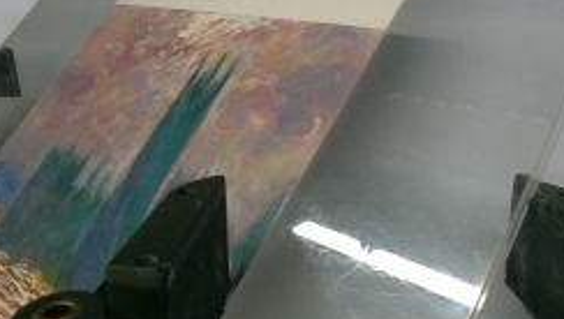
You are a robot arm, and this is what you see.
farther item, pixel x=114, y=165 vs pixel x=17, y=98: pixel x=17, y=98
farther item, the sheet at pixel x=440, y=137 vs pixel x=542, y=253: the sheet at pixel x=440, y=137
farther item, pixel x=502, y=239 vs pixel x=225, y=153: pixel x=225, y=153
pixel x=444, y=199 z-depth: 5 inches
